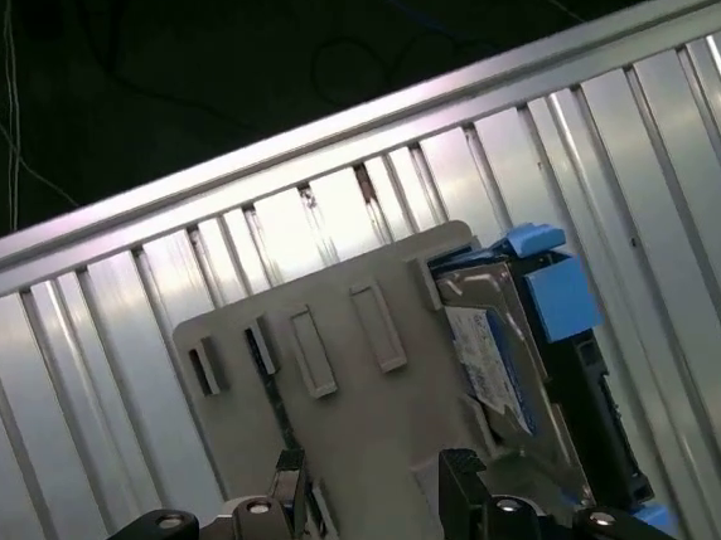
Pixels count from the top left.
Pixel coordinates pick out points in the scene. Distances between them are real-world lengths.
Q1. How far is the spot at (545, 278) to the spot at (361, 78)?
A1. 1098mm

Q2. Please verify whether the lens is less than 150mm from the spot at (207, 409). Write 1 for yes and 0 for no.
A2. 0

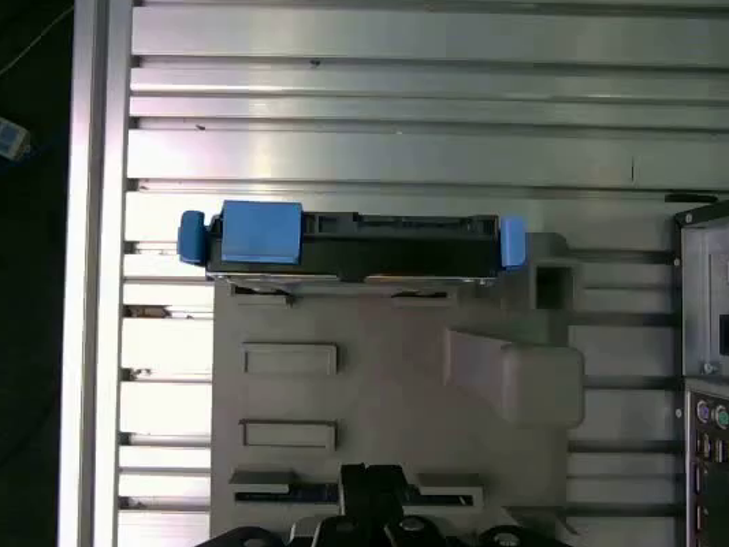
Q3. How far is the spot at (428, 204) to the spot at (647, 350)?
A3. 165mm

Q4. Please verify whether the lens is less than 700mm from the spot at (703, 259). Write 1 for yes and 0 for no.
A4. 1

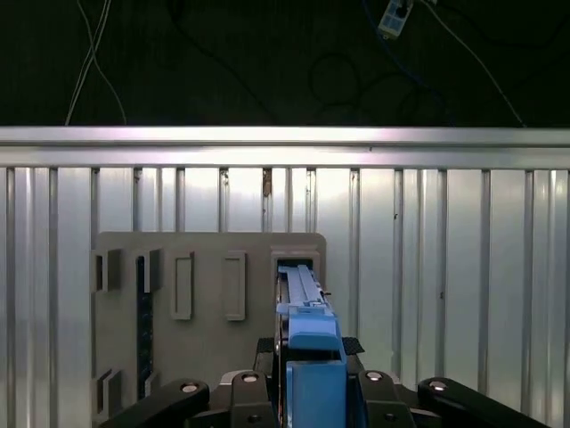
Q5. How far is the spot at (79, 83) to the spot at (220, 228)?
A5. 1130mm

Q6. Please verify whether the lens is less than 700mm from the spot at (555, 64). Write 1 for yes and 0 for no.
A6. 0

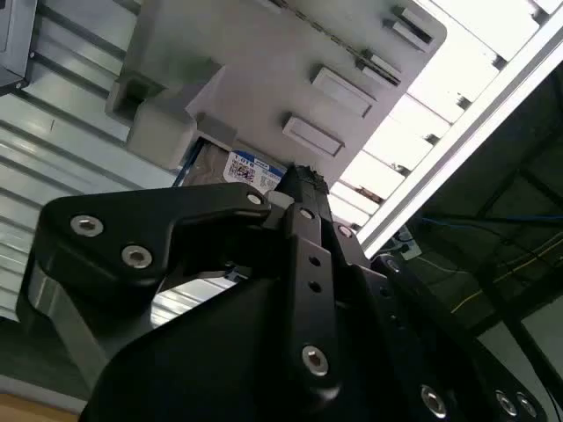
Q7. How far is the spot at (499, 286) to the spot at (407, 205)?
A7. 1363mm

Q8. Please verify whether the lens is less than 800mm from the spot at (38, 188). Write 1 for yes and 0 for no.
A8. 1

